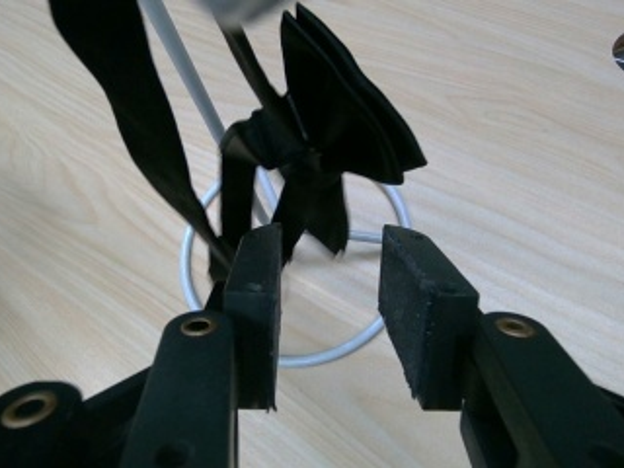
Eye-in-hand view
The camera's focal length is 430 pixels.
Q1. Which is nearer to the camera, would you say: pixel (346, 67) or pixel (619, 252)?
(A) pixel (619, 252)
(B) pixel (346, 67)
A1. B

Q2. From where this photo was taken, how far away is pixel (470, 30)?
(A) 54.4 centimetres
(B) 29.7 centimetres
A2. B

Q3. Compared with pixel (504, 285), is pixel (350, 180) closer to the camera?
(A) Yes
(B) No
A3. B

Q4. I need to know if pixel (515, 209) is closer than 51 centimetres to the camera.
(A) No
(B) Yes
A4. B

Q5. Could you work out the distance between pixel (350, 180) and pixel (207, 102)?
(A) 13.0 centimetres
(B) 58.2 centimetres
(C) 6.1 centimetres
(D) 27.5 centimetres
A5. A

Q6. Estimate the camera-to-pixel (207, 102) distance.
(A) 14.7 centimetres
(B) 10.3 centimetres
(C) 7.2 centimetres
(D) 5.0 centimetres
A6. A

